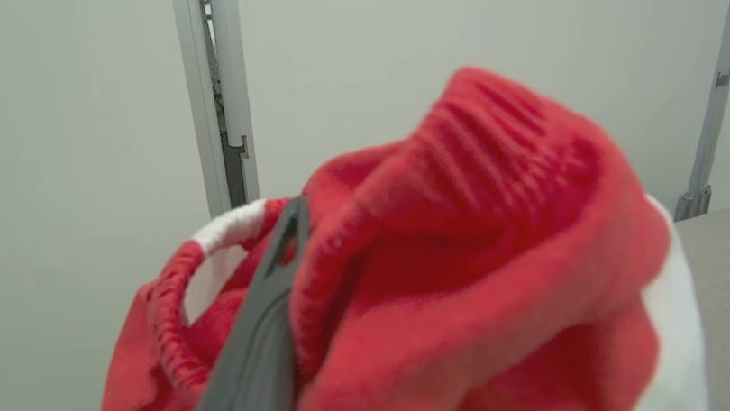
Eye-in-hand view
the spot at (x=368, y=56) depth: 0.625 m.
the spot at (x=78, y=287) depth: 0.561 m.
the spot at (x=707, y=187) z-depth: 1.111 m.
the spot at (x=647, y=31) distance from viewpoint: 0.848 m.
